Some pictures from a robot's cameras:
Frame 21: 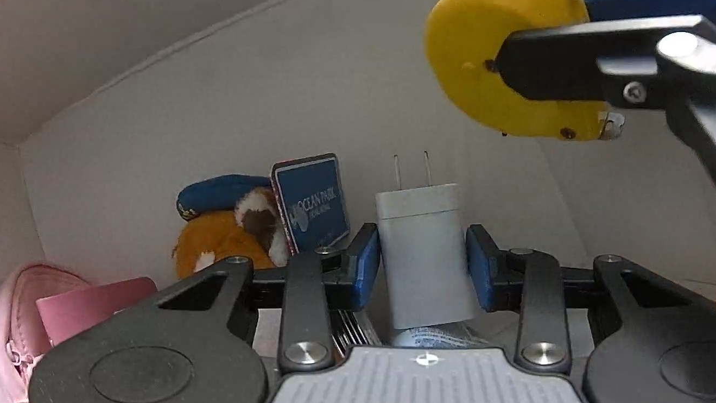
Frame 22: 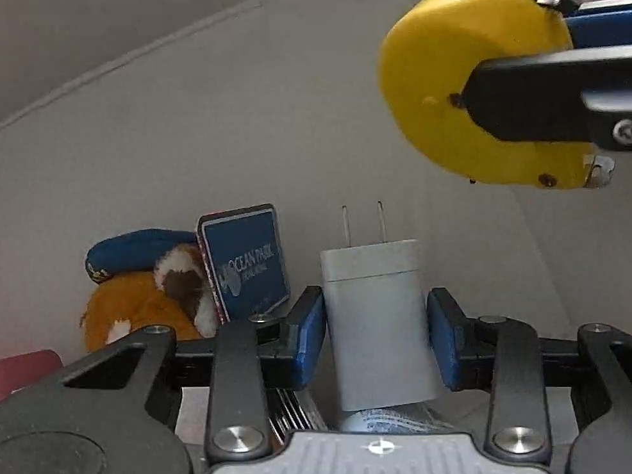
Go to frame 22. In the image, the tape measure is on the right.
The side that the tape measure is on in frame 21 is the right.
